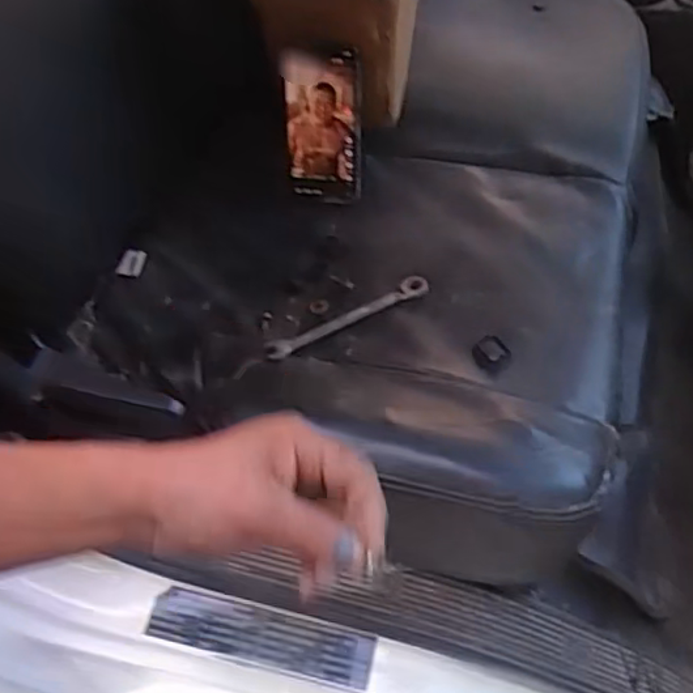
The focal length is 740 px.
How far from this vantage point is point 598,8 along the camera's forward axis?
96.2 centimetres

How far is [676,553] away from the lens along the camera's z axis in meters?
0.855

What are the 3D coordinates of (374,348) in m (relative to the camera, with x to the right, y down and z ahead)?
(0.025, 0.001, 0.652)

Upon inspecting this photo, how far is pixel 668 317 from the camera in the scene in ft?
3.082

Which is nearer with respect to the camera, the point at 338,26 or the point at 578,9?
the point at 338,26

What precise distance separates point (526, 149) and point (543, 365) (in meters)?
0.299

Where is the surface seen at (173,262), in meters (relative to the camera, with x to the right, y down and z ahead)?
(-0.173, -0.085, 0.754)

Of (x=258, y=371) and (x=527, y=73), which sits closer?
(x=258, y=371)

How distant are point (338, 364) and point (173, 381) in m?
0.140

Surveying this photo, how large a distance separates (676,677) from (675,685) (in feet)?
0.035

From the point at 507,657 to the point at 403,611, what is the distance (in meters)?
0.100

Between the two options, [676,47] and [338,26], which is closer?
[338,26]

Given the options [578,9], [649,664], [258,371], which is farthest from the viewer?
[578,9]

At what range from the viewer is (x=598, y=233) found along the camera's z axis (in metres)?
0.716

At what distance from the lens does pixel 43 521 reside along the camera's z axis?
1.410 feet

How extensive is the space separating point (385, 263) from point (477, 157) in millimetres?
189

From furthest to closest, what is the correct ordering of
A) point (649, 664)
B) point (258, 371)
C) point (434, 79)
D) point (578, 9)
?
point (578, 9), point (434, 79), point (649, 664), point (258, 371)

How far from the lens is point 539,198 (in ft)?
2.481

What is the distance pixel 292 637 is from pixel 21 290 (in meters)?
0.372

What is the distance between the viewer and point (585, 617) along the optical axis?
697 millimetres

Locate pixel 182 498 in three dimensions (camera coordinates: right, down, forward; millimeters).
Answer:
(-90, 83, 421)

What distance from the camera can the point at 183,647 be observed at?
67.7 centimetres

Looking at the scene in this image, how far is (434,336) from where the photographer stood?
2.134 ft
